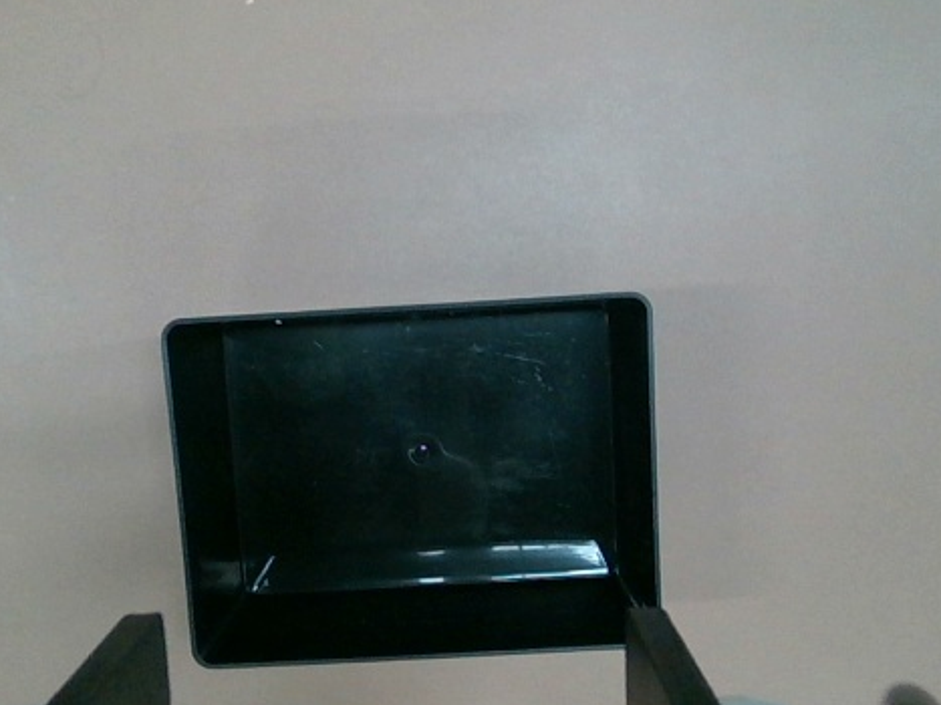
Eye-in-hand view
How far does the arm still need to advance before the fingertips are even with the black box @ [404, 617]? Give it in centimetres. No need to be exact. Number only.
Answer:
38
